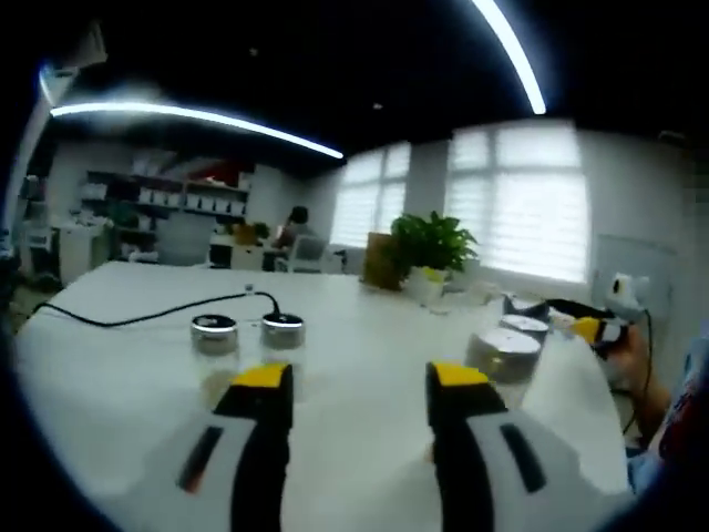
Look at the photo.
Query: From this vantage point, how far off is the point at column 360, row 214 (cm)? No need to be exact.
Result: ~392 centimeters
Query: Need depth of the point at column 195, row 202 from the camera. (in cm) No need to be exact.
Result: ~371 centimeters
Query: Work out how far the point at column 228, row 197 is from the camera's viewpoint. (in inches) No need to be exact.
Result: ~166 inches
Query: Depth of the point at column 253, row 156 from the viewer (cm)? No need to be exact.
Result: ~445 centimeters
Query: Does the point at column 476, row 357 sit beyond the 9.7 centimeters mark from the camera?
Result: yes
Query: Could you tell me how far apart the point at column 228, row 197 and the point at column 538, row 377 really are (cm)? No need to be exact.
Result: ~527 centimeters
